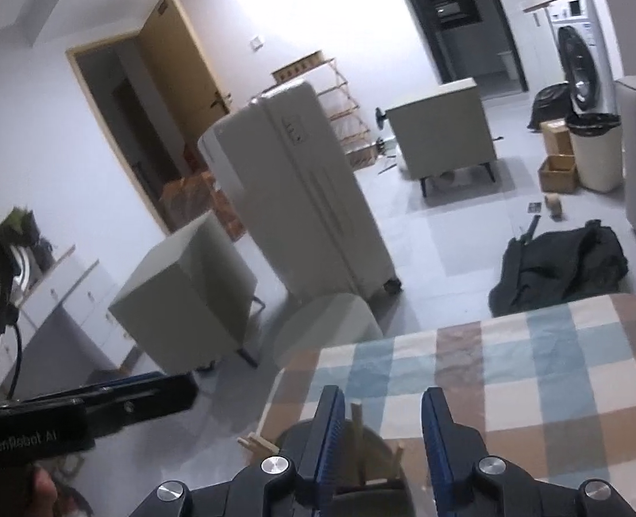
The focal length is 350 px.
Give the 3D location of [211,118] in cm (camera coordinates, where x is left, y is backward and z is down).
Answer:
(88.5, -260.6, -112.3)

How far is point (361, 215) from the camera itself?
1.013 m

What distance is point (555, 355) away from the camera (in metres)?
0.341

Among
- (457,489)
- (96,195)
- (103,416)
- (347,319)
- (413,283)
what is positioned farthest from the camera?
(96,195)

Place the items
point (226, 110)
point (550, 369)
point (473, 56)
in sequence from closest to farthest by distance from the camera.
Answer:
point (550, 369) < point (226, 110) < point (473, 56)

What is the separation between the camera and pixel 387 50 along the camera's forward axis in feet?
7.531

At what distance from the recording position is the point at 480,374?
37.9cm

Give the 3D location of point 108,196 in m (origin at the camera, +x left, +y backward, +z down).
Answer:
(1.515, -2.196, -0.478)

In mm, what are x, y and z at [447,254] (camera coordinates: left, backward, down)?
(-466, -1227, -20)

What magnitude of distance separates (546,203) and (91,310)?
2145 millimetres

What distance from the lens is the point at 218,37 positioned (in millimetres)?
2537

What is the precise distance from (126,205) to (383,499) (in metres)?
2.662

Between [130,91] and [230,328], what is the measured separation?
329.6 centimetres

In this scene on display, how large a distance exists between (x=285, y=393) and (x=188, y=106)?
2.857 meters

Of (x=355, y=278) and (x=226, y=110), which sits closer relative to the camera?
(x=355, y=278)

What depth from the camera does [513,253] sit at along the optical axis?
0.949m

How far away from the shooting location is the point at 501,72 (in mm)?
3711

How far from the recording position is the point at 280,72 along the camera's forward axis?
2.332 m

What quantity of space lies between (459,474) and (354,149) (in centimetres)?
281.6

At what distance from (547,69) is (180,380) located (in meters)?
3.301

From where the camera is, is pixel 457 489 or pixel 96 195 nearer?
pixel 457 489

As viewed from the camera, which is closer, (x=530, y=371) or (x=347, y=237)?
(x=530, y=371)

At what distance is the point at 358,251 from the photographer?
1.040m
